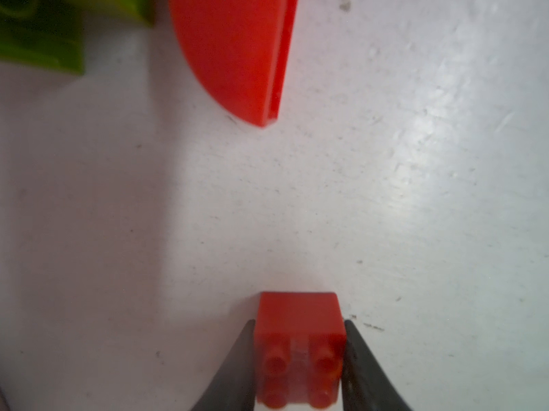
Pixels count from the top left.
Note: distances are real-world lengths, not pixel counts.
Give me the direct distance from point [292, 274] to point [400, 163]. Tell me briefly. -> The Euclidean distance from point [292, 274] to point [400, 163] measures 5.6 centimeters.
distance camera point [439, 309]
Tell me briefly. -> Measured from the camera, point [439, 309] is 9.3 centimeters away.
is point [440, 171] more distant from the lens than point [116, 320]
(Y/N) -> N
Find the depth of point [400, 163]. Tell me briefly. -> Point [400, 163] has a depth from the camera of 7.5 centimeters.
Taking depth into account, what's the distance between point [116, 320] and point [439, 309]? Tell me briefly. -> The estimated distance from point [439, 309] to point [116, 320] is 13.8 centimeters.
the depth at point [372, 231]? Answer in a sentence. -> Relative to the camera, point [372, 231] sits at a depth of 8.4 centimeters.
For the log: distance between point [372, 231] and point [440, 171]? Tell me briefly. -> Between point [372, 231] and point [440, 171], the distance is 3.0 centimeters.
